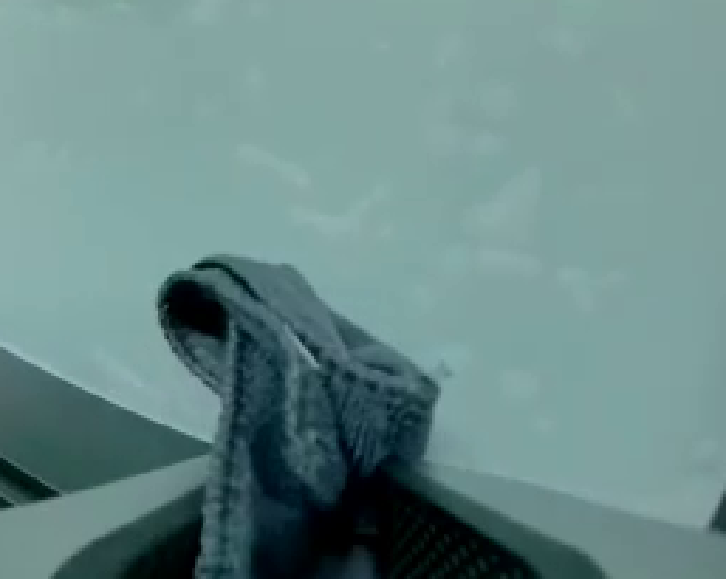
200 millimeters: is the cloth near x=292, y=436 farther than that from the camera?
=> no
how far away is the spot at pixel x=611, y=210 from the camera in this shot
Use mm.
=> 126 millimeters
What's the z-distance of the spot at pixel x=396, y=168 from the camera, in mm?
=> 130 millimeters
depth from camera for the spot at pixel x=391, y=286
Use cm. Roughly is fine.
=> 13 centimeters
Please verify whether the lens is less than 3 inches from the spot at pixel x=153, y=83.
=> no
